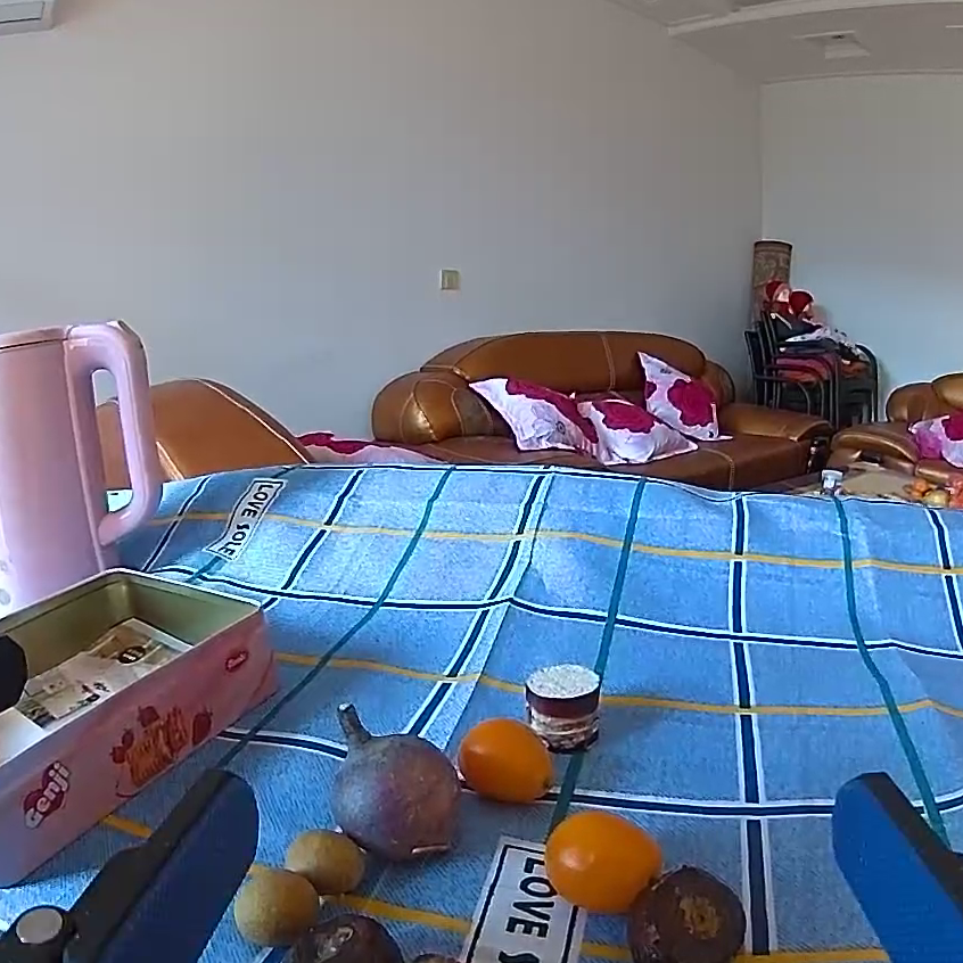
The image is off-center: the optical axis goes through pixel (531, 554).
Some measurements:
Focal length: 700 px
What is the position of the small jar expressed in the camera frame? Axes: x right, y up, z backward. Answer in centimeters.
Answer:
(1.0, -5.8, -30.4)
